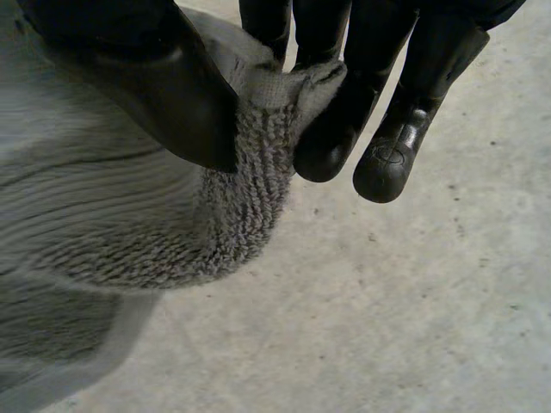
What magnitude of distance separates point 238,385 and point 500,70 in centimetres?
75.3

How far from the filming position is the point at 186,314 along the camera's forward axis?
0.547 metres

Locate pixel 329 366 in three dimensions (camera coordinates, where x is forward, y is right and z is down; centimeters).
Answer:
(56.9, 9.6, 27.5)

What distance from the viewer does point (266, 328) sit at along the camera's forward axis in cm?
56.1

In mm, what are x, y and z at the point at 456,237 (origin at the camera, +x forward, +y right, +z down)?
(621, 339, 63)

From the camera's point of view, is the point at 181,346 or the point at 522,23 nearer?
the point at 181,346

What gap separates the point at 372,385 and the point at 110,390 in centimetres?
42.6

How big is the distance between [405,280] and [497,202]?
237 millimetres

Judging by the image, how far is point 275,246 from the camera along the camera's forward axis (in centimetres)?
57.5

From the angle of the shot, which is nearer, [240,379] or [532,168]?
[240,379]

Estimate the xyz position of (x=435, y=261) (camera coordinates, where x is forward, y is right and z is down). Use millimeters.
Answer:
(611, 294, 106)

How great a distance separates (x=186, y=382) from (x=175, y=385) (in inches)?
0.69

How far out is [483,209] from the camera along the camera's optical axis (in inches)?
24.91

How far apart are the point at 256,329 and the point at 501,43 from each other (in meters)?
0.712

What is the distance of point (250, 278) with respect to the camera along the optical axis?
565 mm

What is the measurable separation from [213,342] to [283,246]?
0.193 metres

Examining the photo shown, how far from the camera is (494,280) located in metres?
0.626

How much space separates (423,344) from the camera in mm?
595

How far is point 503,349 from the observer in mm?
616

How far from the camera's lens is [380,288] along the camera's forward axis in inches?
23.33
